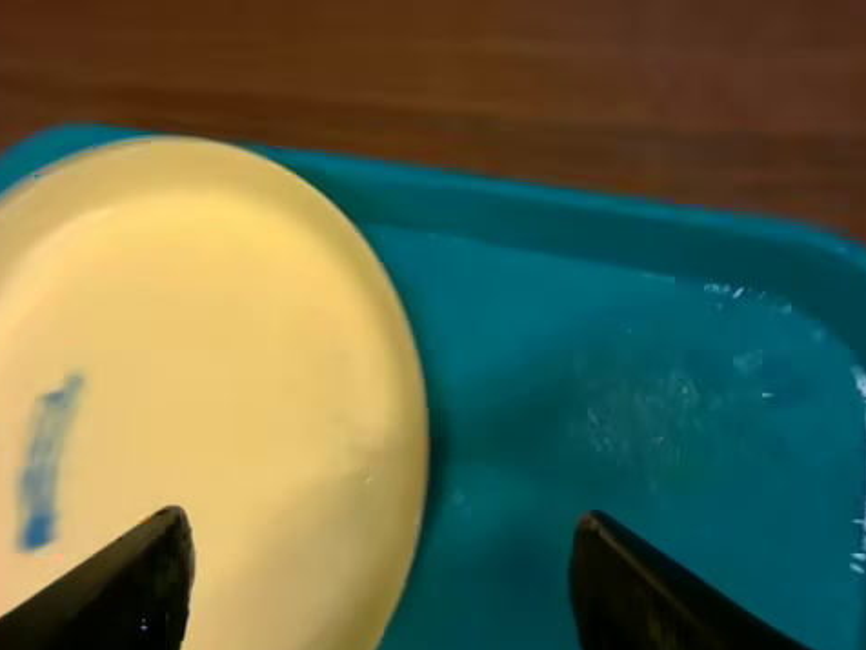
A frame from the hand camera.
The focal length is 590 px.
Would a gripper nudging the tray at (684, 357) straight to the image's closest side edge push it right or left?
Right.
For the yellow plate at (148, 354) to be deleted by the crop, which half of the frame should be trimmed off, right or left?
Left.
